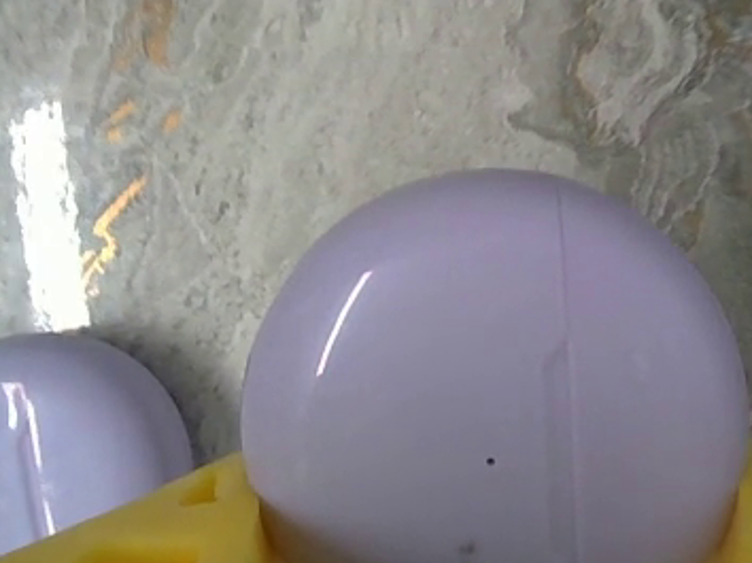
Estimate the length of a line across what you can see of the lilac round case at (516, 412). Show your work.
Actual span ~ 4.5 cm
Opposite edges: (262, 498), (734, 340)
Span in pixels = sqrt((734 - 262)**2 + (498 - 340)**2) = 498 px
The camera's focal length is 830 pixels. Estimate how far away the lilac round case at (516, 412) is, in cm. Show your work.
Depth = focal length * actual span / span in pixels = 830 * 4.5 / 498 = 7.5 cm
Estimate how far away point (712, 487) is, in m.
0.076
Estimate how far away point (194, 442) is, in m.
0.145
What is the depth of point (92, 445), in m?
0.128
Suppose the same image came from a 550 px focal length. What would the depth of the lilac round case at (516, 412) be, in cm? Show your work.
Depth = focal length * actual span / span in pixels = 550 * 4.5 / 498 = 5.0 cm
